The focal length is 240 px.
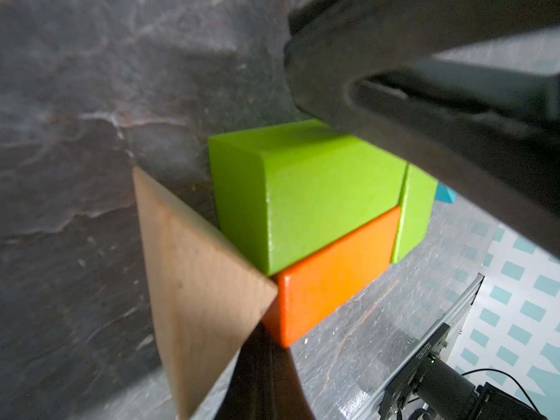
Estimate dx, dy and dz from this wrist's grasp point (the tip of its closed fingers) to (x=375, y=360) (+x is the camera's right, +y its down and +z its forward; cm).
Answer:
(10.4, 9.6, 15.7)

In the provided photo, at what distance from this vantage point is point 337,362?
190 millimetres

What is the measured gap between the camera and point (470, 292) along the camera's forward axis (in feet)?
1.739

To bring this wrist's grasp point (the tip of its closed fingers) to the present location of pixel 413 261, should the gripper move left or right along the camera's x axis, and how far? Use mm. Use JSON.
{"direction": "right", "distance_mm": 127}

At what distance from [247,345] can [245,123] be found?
2.68 inches

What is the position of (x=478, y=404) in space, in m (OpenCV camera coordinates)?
(0.264, 0.243, 0.342)

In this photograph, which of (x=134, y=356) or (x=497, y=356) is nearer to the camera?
(x=134, y=356)

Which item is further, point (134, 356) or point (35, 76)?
point (134, 356)

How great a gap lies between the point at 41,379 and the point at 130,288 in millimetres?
30

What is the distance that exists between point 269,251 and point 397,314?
0.788 ft

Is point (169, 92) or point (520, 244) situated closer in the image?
point (169, 92)

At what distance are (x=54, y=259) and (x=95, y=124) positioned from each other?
0.107 ft

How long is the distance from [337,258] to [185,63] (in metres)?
0.068

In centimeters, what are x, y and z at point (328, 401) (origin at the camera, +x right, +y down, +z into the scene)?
(4.0, 15.2, 20.6)

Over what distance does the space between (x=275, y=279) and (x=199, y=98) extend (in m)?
0.051

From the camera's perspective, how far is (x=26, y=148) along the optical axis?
0.145 feet

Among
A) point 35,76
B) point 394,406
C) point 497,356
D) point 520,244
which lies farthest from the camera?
point 497,356

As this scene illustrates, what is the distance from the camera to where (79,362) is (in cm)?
6.5

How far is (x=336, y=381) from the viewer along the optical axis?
20.0 cm

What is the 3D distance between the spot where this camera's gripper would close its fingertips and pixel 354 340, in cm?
13.0

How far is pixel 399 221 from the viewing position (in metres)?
0.097

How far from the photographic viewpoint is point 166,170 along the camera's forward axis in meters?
0.063

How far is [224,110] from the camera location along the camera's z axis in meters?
0.068

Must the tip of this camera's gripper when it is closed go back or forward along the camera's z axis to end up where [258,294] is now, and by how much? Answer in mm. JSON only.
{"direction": "back", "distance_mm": 34}

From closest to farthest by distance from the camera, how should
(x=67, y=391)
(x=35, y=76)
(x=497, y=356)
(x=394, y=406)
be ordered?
(x=35, y=76) → (x=67, y=391) → (x=394, y=406) → (x=497, y=356)

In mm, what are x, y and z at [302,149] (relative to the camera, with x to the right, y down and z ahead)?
(6, -14, 59)

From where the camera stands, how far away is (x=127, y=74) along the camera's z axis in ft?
0.167
